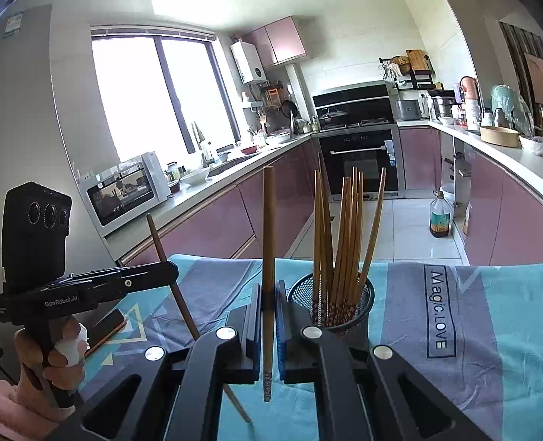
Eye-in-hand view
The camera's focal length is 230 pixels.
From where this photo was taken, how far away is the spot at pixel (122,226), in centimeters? around 84.2 centimeters
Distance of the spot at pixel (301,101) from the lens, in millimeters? around 2600 millimeters
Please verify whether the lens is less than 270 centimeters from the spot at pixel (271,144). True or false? true
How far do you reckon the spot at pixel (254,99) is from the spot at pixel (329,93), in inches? around 34.9 inches
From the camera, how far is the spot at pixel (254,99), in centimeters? around 236.3 centimeters
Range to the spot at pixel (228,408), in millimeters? around 200 millimeters
